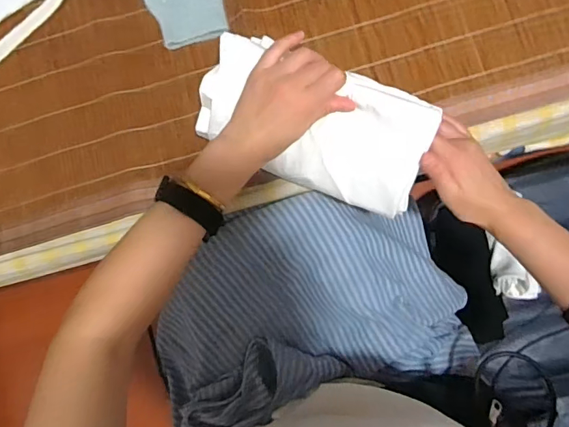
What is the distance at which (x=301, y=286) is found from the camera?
1.829ft

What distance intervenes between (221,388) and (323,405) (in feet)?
0.458

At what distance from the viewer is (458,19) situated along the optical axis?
1.742 feet

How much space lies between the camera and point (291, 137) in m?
0.444

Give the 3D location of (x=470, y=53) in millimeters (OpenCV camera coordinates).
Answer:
(210, -182, 525)

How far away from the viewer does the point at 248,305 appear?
0.558m

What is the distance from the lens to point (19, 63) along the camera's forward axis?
23.48 inches

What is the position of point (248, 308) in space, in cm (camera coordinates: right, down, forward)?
(-4.3, 11.5, 55.8)

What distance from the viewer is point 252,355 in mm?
549

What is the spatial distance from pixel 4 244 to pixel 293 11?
44.6cm

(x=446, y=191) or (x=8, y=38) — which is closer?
(x=446, y=191)

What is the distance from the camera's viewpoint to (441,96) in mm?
528

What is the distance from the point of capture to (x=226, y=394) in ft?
1.740

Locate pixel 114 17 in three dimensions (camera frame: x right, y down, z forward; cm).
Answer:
(-21.2, -24.4, 57.7)

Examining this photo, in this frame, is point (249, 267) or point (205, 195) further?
point (249, 267)

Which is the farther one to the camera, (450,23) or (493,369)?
(493,369)

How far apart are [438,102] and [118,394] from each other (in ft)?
1.434

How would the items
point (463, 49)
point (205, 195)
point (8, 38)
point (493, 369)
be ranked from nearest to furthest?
point (205, 195) → point (463, 49) → point (8, 38) → point (493, 369)

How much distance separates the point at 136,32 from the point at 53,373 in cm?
41.4

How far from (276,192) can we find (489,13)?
1.039 feet

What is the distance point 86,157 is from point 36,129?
0.078 metres

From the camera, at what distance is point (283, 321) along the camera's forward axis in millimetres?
559

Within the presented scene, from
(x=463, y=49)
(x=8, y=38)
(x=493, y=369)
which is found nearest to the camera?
(x=463, y=49)
